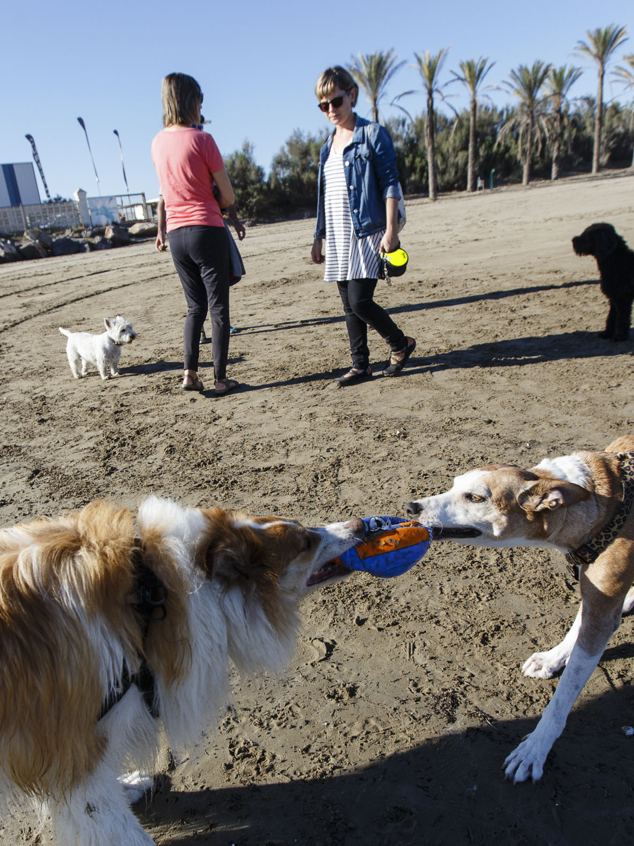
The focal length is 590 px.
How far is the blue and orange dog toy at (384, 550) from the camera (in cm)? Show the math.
Endpoints: (338, 556), (423, 556)
Real size ~ 31.5 cm
Size in the image = 423 - 338 = 85 px
Distance from the camera = focal length * real size / size in the image = 590 * 31.5 / 85 = 218.6 cm
